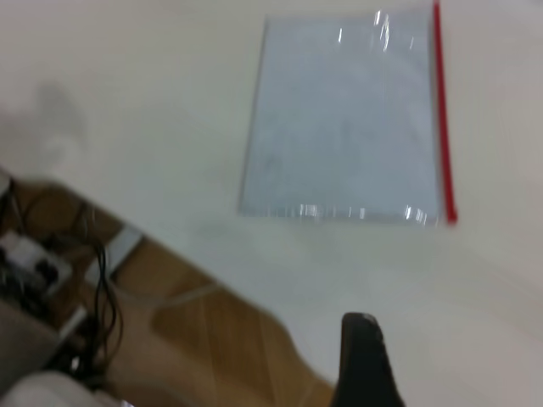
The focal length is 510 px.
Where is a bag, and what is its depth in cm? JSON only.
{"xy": [344, 119], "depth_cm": 61.7}
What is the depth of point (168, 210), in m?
0.58
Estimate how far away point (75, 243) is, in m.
1.49
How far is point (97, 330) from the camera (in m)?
1.39
